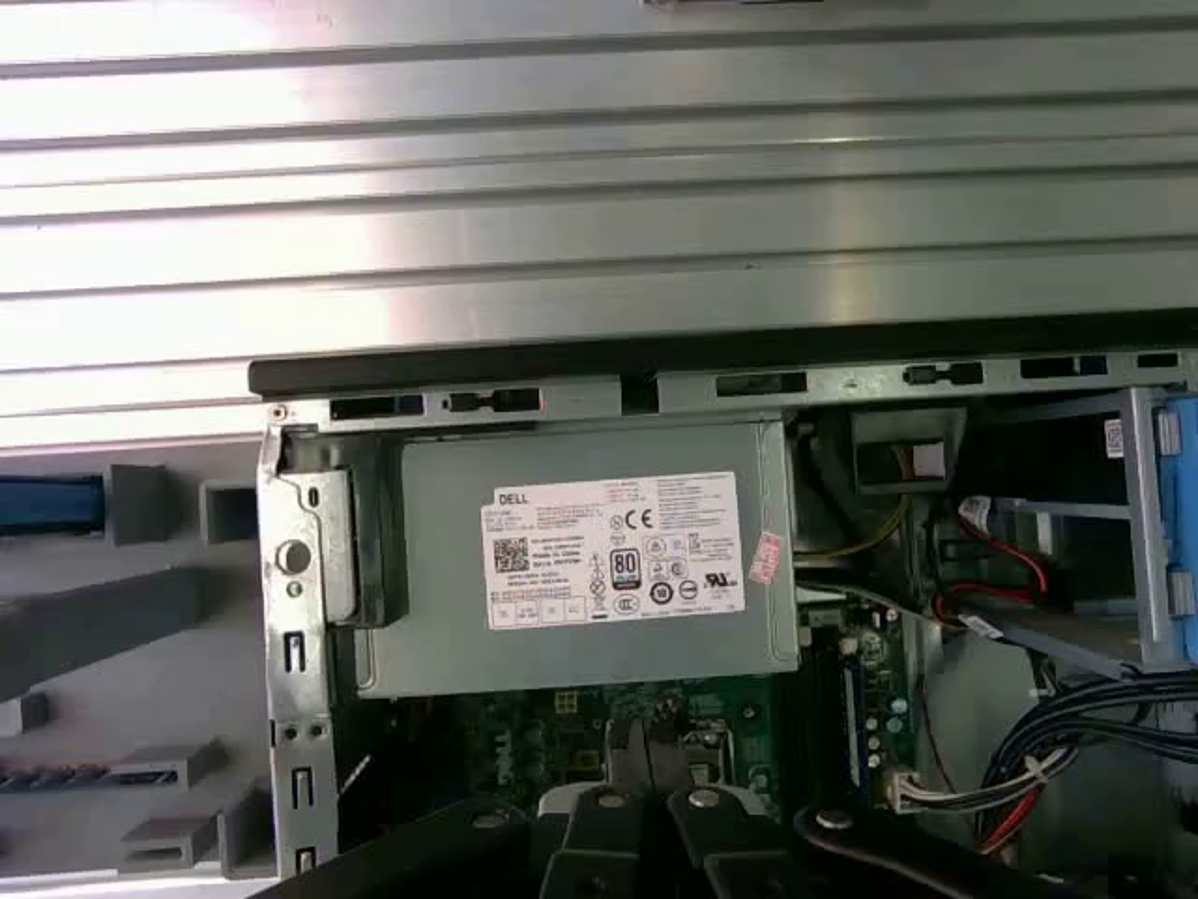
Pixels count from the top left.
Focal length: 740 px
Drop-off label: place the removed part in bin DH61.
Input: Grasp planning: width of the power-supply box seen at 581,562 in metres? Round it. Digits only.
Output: 0.08
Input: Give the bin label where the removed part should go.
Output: Bin DH61
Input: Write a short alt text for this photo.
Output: A robot gripper reaches into an open desktop computer on a ridged metal surface.
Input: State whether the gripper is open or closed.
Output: The gripper's jaws look closed, with their tips together.
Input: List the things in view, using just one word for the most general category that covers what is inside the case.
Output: Electronics
